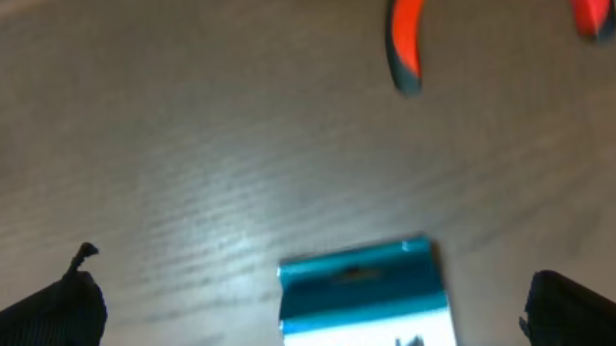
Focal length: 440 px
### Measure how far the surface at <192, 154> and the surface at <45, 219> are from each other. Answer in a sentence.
They're about 3 inches apart.

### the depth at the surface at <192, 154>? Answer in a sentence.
The surface at <192, 154> sits about 8 inches away.

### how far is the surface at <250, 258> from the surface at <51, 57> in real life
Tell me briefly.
Estimated: 5 inches.

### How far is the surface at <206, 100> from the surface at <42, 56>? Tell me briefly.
Roughly 3 inches in a straight line.

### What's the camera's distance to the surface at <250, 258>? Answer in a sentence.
It's about 9 inches away.

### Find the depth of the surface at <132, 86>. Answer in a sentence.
I'd say 8 inches.

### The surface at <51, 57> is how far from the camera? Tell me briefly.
Maybe 8 inches.

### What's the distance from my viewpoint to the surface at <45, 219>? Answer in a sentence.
The depth is 9 inches.

